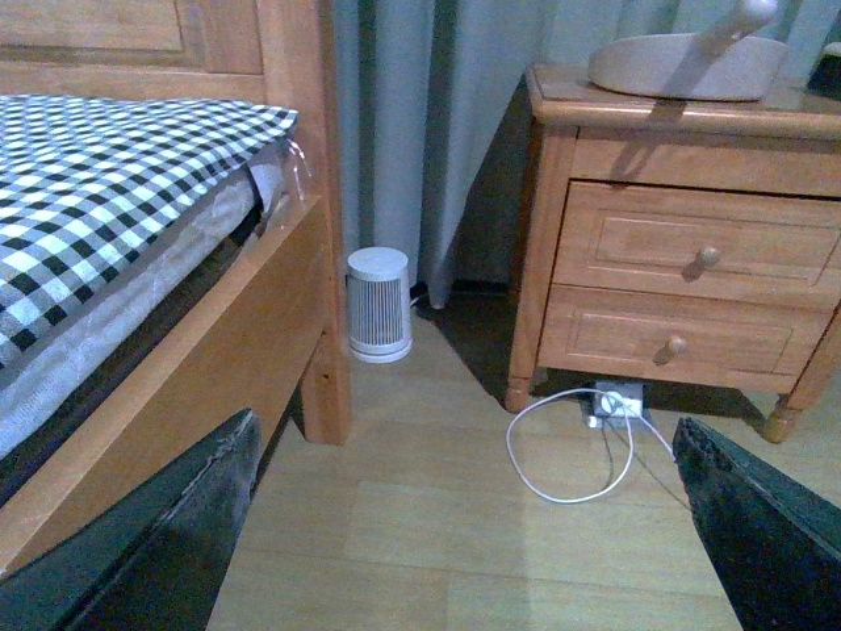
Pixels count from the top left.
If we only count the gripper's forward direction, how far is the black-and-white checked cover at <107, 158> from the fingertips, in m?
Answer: approximately 0.268 m
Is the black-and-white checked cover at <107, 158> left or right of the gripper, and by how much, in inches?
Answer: 8.3 in left
